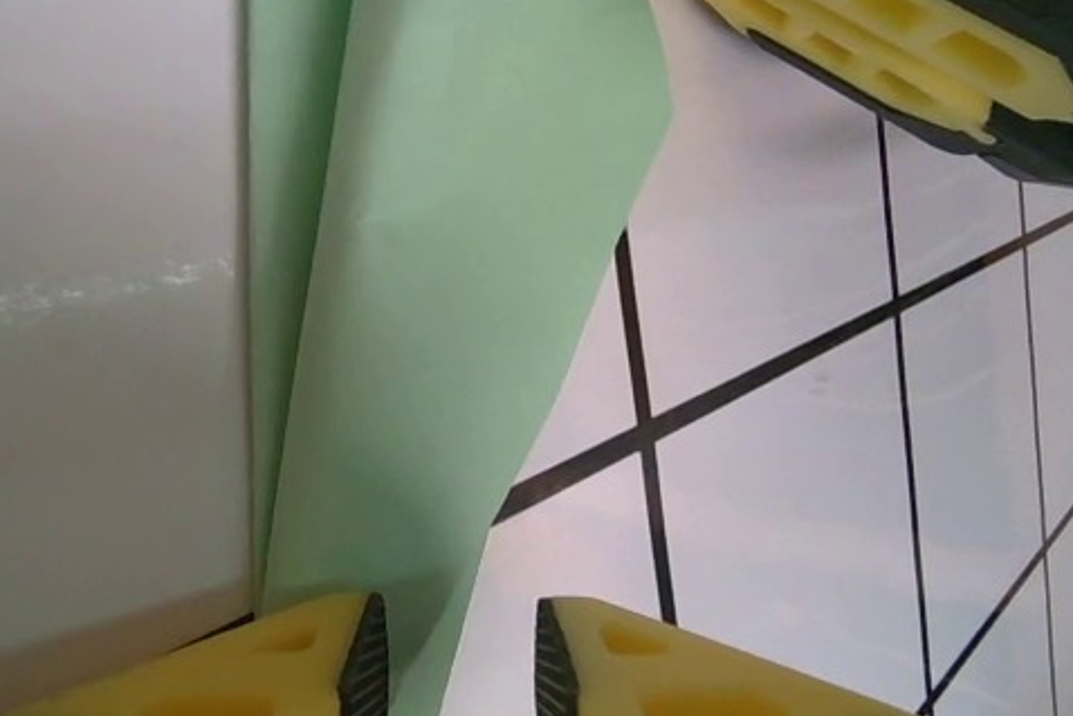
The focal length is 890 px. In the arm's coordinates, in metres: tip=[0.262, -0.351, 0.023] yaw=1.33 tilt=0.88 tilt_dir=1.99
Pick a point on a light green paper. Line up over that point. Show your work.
Light green paper: at (501, 117)
Where the gripper would land: (385, 609)
Offset right in the image ≈ 0.015 m
Offset up in the image ≈ 0.059 m
Image right, in the arm's axes = (cos(yaw), sin(yaw)) = (cos(1.33), sin(1.33)) = (0.238, 0.971)
Image up, in the arm's axes = (-sin(yaw), cos(yaw)) = (-0.971, 0.238)
Move = offset right · image right + offset up · image up = 0.015 · (0.238, 0.971) + 0.059 · (-0.971, 0.238) = (-0.054, 0.029) m
New position = tip + move = (0.262, -0.351) + (-0.054, 0.029) = (0.208, -0.322) m
Length of the move = √((-0.054)² + 0.029²) = 0.061 m
Lined up before the move (within 0.02 m)? 0.061 ≥ 0.02, so no
